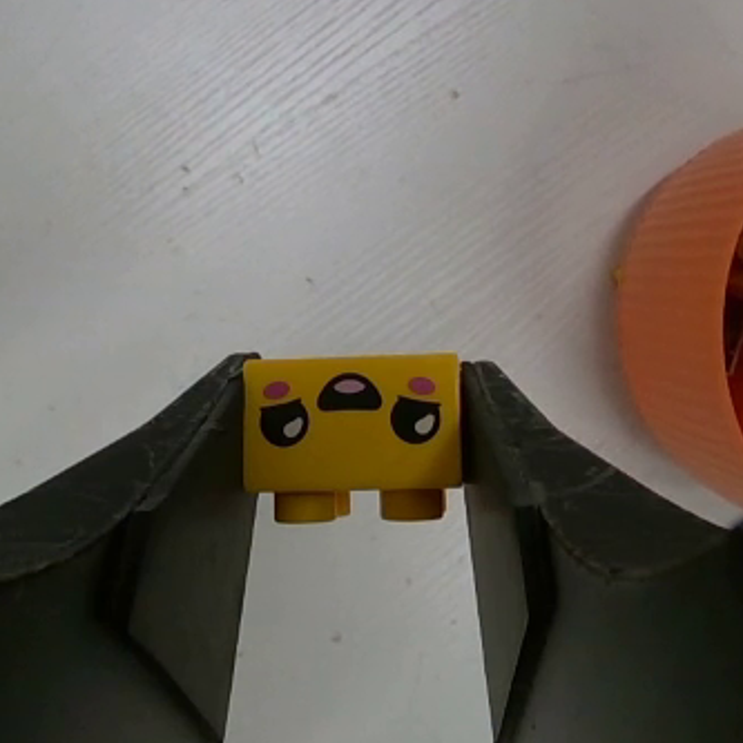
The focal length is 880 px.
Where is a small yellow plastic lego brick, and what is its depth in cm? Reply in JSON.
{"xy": [333, 427], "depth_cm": 12.6}
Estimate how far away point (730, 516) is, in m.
0.346
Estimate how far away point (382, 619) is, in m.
0.322
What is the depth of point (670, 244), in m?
0.276
